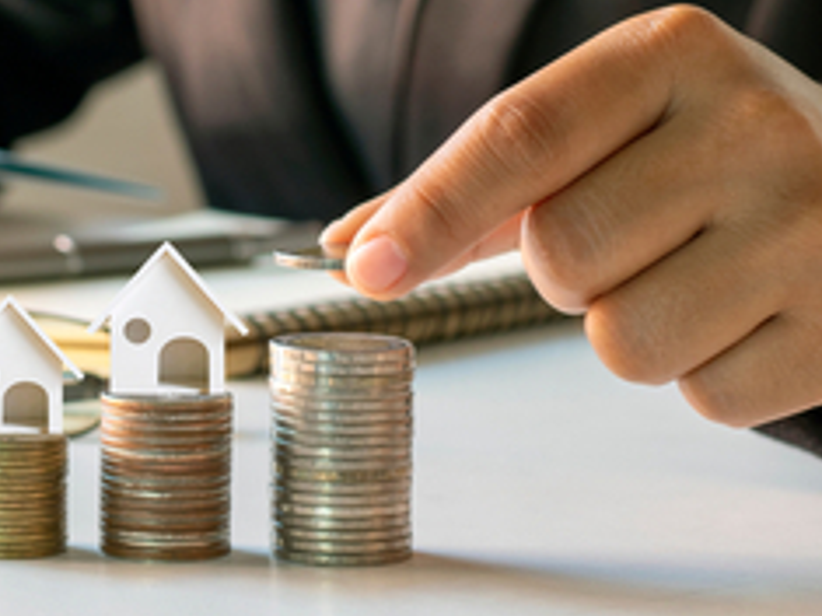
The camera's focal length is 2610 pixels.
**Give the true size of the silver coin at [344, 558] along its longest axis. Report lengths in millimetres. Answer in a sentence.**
Lengthwise, the silver coin at [344, 558] comes in at around 24 mm.

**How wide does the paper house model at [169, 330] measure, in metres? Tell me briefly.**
The paper house model at [169, 330] is roughly 0.025 m across.

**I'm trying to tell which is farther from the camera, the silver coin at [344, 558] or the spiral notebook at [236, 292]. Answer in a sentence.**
When the silver coin at [344, 558] and the spiral notebook at [236, 292] are compared by camera distance, the farther is the spiral notebook.

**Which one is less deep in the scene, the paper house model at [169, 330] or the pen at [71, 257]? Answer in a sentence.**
Between the paper house model at [169, 330] and the pen at [71, 257], the one more in the foreground is the paper house model.

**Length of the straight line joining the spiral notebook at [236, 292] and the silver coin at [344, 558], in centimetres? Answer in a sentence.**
Measured in 3D, the distance from the spiral notebook at [236, 292] to the silver coin at [344, 558] is 17.6 cm.

